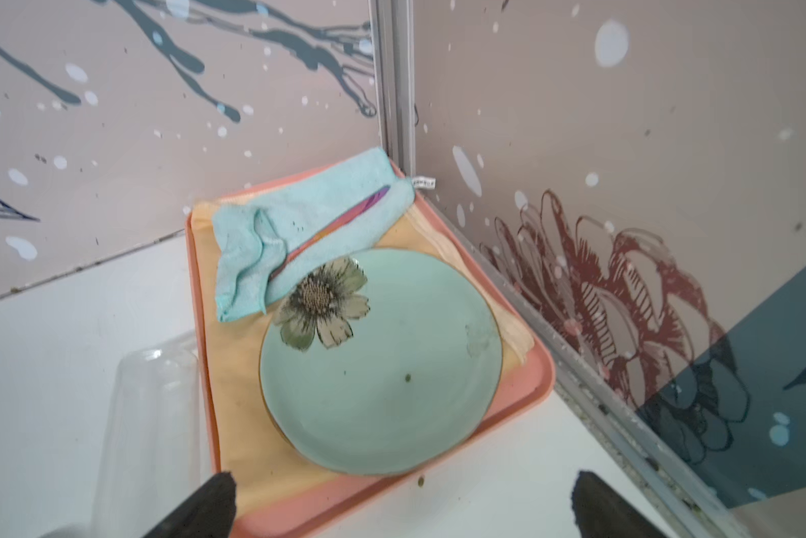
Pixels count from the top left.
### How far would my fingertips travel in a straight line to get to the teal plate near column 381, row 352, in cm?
20.0 cm, roughly.

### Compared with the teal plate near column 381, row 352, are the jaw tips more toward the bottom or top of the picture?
The jaw tips are nearer the bottom of the picture than the teal plate near column 381, row 352.

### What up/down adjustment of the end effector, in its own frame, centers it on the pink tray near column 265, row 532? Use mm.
The TCP, moving up or down in the tool frame to center on the pink tray near column 265, row 532, needs to go 143 mm down.

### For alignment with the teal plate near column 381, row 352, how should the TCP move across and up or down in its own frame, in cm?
Move the gripper 1.9 cm to the left and 8.5 cm down.

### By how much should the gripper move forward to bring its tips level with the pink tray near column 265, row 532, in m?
0.073 m ahead.

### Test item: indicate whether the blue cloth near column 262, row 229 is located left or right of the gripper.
Left, no doubt.

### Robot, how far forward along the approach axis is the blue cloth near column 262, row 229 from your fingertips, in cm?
The blue cloth near column 262, row 229 is 30.3 cm ahead.

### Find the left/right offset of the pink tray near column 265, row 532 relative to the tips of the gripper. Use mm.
Roughly 90 mm to the left.

